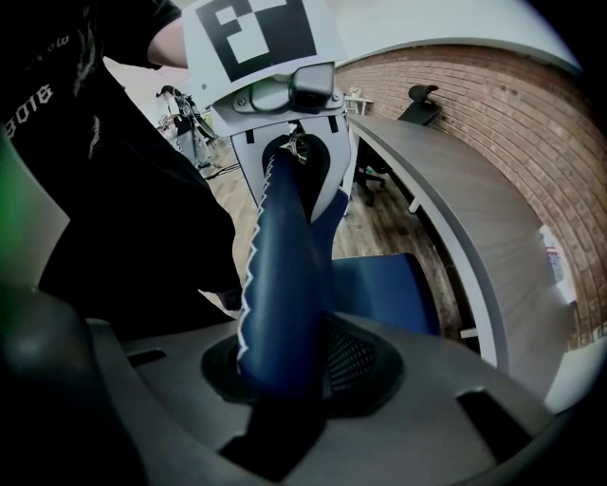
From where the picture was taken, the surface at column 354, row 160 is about 75.3 centimetres away.
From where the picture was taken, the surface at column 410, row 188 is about 29.7 centimetres away.
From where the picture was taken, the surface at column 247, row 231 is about 112.0 centimetres away.
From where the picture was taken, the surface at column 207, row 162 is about 201.5 centimetres away.
